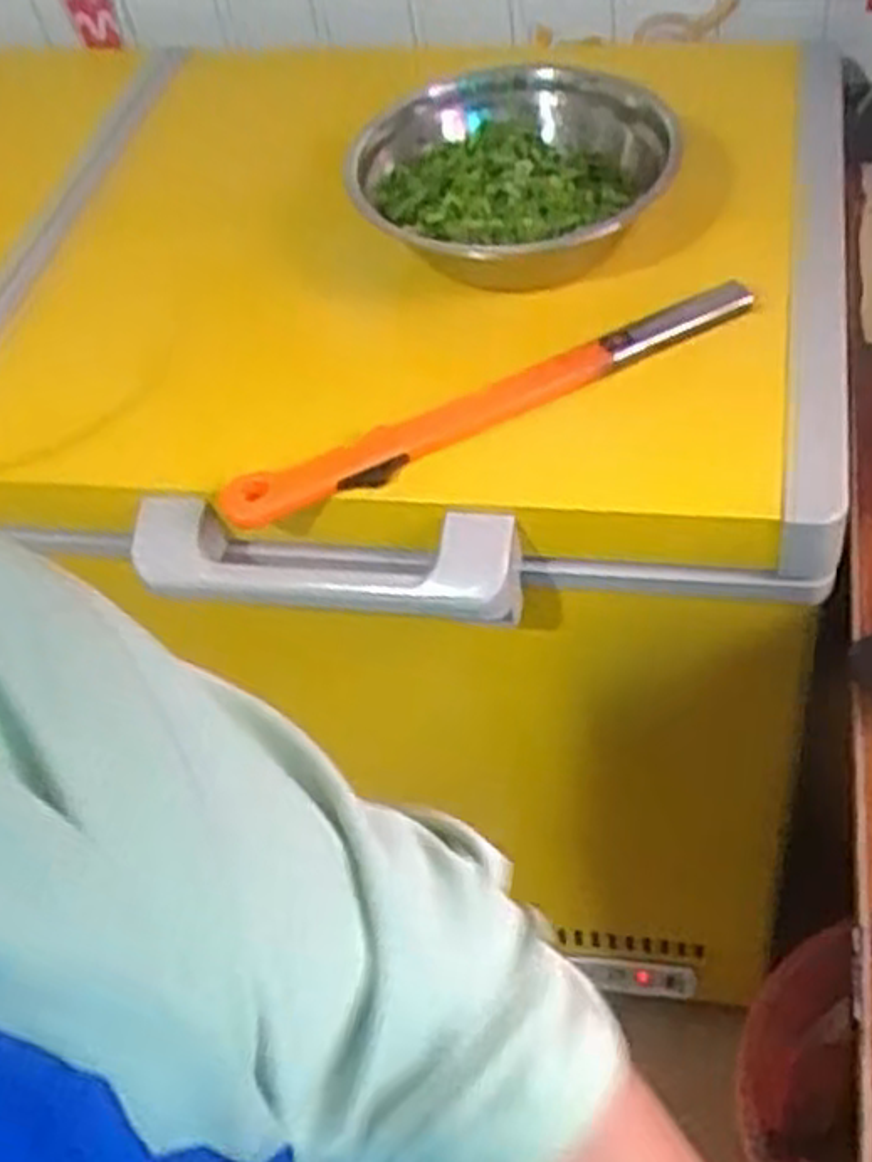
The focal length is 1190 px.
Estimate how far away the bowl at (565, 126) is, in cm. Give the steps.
Edge pixels: (345, 164), (678, 164)
Actual size ≈ 25.3 cm
Size in pixels = 678 − 345 = 333 px
Distance = focal length × actual size ÷ size in pixels = 1190 × 25.3 ÷ 333 = 90.4 cm
